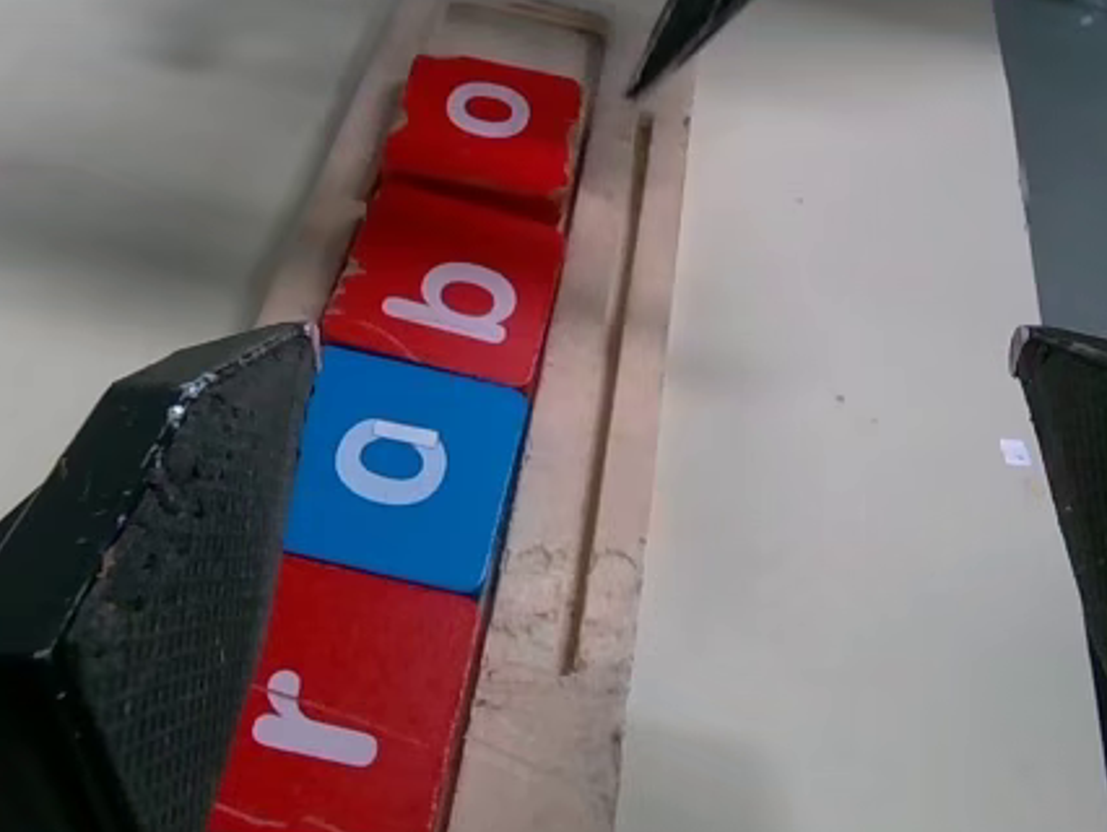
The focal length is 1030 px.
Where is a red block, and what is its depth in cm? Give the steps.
Location: (489, 128)
Opposite edges: (402, 106), (577, 155)
Size in pixels = sqrt((577 - 402)^2 + (155 - 106)^2) = 182 px
Actual size ≈ 3.0 cm
Distance = focal length * actual size / size in pixels = 1030 * 3.0 / 182 = 17.0 cm
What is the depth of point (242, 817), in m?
0.098
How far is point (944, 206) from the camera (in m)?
0.202
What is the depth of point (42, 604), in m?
0.059
